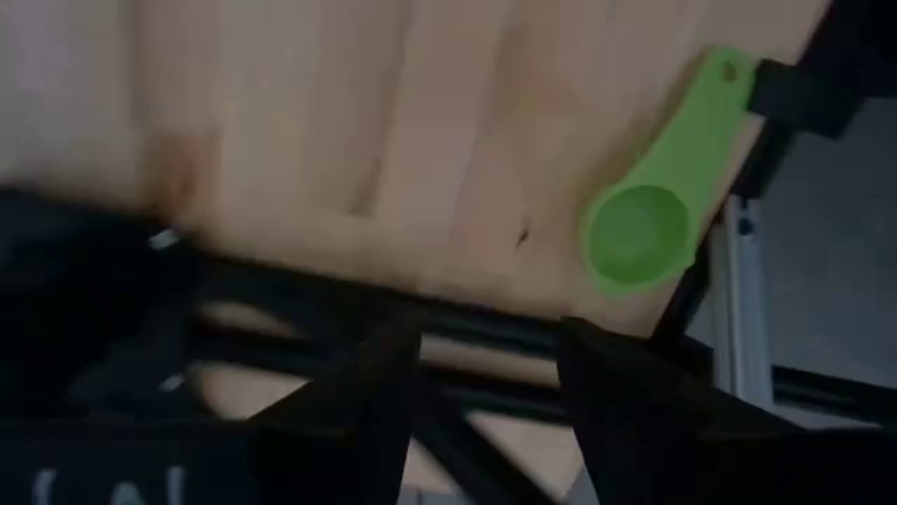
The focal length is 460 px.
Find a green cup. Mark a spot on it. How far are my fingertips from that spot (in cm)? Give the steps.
Where the fingertips would meet: at (493, 336), depth ≈ 11.0 cm
Green cup: at (642, 218), depth ≈ 26.2 cm
Ahead = object depth - fingertip depth = 26.2 - 11.0 = 15.2 cm
Right of the fingertips ≈ 10.0 cm
Down from the fingertips ≈ -4.2 cm
Straight-line distance = sqrt(ahead^2 + right^2 + down^2) = sqrt(15.2^2 + 10.0^2 + (-4.2)^2) = 18.7 cm
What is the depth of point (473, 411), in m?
0.330
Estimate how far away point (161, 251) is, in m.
0.258
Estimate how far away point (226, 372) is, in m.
0.315
